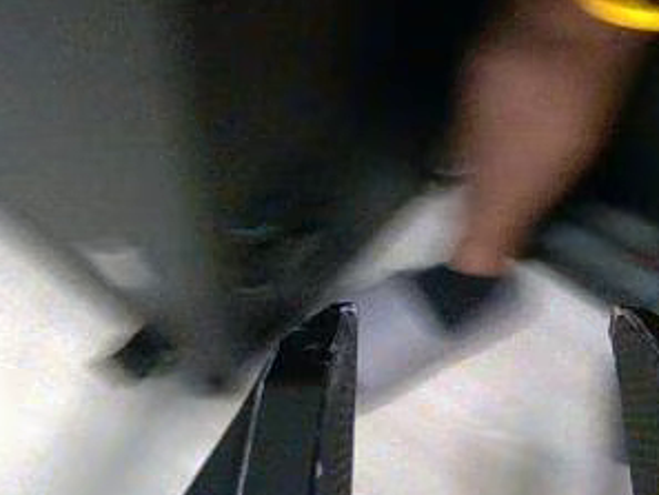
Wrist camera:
### How far is the surface at [586, 240] from where the picture was taken? In cm, please. Tell me briefly.
The depth is 89.3 centimetres.

### Estimate how far from the lens the surface at [16, 322] is. In cm, please. Tell me briefly.
Depth: 88.1 centimetres.

### Find the depth of the surface at [380, 189]. In cm, please. Tell me briefly.
Maybe 81.8 centimetres.

### Give me the depth of the surface at [566, 349]. In cm, please. Tell me briefly.
The depth is 88.9 centimetres.

### distance from the surface at [586, 240] to the surface at [566, 349]? In cm, please. Tell me briefly.
It comes to 11.0 centimetres.

### How far is the surface at [83, 265] to the surface at [380, 189]? In cm, please. Tell me briefly.
Straight line: 26.9 centimetres.

### Find the depth of the surface at [558, 276]. In cm, please. Tell me briefly.
That's 92.9 centimetres.

### Give the depth of the surface at [83, 265] relative to the camera. In cm, please. Tell me briefly.
It's roughly 81.7 centimetres from the lens.

